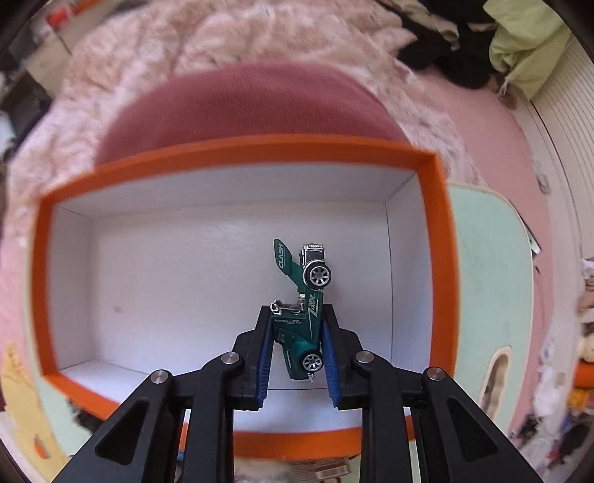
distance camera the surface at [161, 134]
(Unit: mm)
171 millimeters or so.
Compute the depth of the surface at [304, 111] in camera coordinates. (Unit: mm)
181 millimeters or so.
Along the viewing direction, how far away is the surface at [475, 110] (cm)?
It's 47.8 centimeters away.
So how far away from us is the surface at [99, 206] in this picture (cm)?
Roughly 14.1 centimeters.
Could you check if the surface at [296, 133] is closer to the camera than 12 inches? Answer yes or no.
yes
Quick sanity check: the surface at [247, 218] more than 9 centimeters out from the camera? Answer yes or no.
yes
